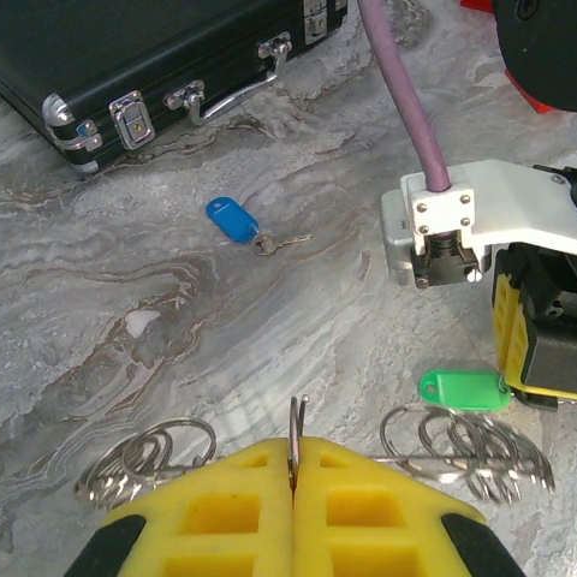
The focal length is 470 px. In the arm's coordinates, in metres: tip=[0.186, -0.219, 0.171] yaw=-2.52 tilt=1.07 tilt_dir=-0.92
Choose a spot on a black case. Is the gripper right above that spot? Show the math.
Black case: pixel (135, 55)
Going straight down, the gripper lands at: (310, 558)
Error right in the image: about -0.116 m
Error up in the image: about 0.311 m
Image right, in the arm's axes = (cos(yaw), sin(yaw)) = (cos(-2.52), sin(-2.52)) = (-0.813, -0.582)
Image up, in the arm's axes = (-sin(yaw), cos(yaw)) = (0.582, -0.813)
Move = error right * image right + error up * image up = -0.116 * (-0.813, -0.582) + 0.311 * (0.582, -0.813) = (0.275, -0.185) m
Goal = tip + move = (0.186, -0.219) + (0.275, -0.185) = (0.461, -0.404) m
Length of the move = sqrt(0.275^2 + (-0.185)^2) = 0.331 m
Lined up (within 0.02 m)? 0.331 >= 0.02, so no
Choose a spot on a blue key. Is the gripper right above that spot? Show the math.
Blue key: pixel (235, 222)
Going straight down, the gripper lands at: (310, 558)
Error right in the image: about -0.047 m
Error up in the image: about 0.204 m
Image right, in the arm's axes = (cos(yaw), sin(yaw)) = (cos(-2.52), sin(-2.52)) = (-0.813, -0.582)
Image up, in the arm's axes = (-sin(yaw), cos(yaw)) = (0.582, -0.813)
Move = error right * image right + error up * image up = -0.047 * (-0.813, -0.582) + 0.204 * (0.582, -0.813) = (0.157, -0.138) m
Goal = tip + move = (0.186, -0.219) + (0.157, -0.138) = (0.343, -0.357) m
Length of the move = sqrt(0.157^2 + (-0.138)^2) = 0.209 m
Lined up (within 0.02 m)? 0.209 >= 0.02, so no
